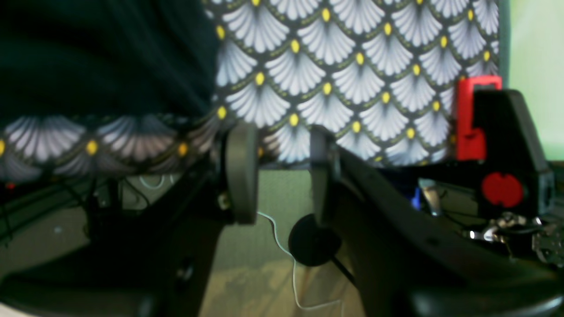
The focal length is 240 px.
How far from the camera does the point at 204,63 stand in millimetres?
114

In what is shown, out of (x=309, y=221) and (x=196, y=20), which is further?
(x=309, y=221)

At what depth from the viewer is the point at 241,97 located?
0.129 m

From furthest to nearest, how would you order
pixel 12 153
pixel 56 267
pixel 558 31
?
pixel 558 31 → pixel 12 153 → pixel 56 267

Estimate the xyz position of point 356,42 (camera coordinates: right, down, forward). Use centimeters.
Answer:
(4.3, -6.8, 14.0)

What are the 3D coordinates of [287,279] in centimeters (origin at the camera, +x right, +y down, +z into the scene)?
(2.0, 47.4, 94.7)

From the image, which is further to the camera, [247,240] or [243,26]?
[247,240]

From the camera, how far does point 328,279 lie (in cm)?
100.0

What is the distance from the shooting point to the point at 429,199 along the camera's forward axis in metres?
0.216

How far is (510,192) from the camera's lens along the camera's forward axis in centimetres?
14.8

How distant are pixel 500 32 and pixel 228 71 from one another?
0.190 meters

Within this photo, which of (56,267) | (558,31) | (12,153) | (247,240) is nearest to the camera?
(56,267)

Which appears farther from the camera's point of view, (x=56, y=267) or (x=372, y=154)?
(x=372, y=154)

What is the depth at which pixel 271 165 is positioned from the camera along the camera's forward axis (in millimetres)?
139

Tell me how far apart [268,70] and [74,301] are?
119mm

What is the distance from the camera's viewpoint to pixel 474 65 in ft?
0.533

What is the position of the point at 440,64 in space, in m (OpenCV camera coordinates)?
(0.102, -0.061, 0.155)

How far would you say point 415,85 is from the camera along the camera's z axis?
0.500 ft

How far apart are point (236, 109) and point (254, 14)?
5.0 cm

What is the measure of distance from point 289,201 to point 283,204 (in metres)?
0.026

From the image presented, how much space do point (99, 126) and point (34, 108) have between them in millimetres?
24

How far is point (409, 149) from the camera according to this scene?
157mm

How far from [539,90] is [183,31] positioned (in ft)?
0.859
